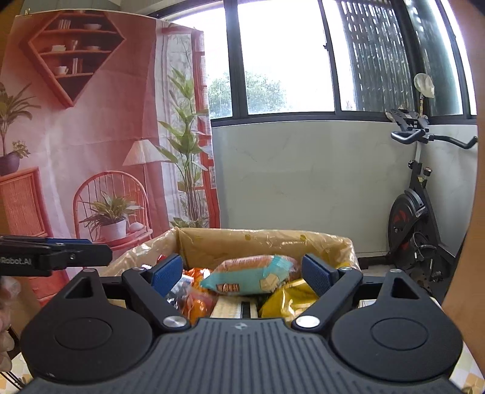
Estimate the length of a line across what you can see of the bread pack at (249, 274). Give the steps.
Physical size ≈ 4.7 cm
Edge pixels: (247, 256), (252, 295)
Size in the image = √((252 − 247)² + (295 − 256)²) = 39 px
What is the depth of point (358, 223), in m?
1.496
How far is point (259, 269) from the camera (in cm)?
25.0
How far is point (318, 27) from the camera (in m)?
1.314
